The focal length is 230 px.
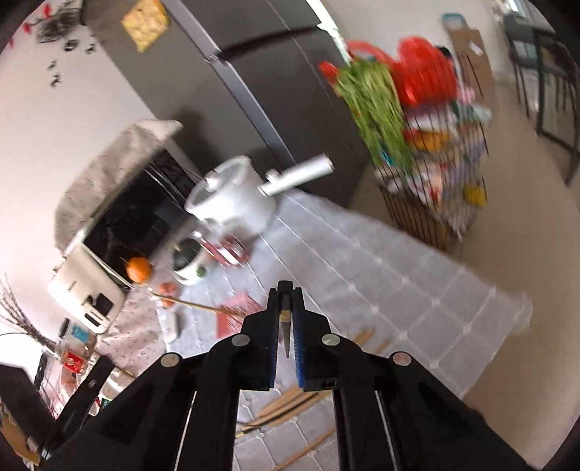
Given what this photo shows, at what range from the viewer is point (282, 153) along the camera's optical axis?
2.421 feet

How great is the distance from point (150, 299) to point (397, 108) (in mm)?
961

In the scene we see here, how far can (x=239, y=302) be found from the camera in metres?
0.398

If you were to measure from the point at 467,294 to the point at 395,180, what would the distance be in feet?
1.408

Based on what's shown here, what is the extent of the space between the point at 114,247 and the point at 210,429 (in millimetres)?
793

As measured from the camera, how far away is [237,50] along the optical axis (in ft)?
1.724

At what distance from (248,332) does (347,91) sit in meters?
0.419

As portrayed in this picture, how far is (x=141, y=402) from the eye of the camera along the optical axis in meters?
0.046

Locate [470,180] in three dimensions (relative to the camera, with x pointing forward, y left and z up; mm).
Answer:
(483, -514, 158)

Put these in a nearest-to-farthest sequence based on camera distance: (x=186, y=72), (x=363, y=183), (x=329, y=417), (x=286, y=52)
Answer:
(x=329, y=417) < (x=186, y=72) < (x=286, y=52) < (x=363, y=183)

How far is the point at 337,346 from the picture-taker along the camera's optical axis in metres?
0.076

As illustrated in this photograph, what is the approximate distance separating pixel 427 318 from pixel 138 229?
0.840 metres

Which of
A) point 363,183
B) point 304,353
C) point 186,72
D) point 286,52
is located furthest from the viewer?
point 363,183

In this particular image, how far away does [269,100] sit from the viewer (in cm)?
63.5

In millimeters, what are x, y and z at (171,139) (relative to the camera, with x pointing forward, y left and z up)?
(982, 602, 496)

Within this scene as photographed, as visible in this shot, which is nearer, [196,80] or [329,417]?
[329,417]

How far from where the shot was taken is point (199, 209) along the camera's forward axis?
1.900 ft

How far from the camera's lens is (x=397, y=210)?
2.341 feet

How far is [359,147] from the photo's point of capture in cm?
109.9

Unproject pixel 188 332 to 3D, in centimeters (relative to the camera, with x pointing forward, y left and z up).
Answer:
(53.4, 27.4, -26.2)

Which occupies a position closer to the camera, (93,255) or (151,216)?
(93,255)

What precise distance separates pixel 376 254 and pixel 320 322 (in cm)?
36.5

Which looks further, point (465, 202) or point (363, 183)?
point (363, 183)
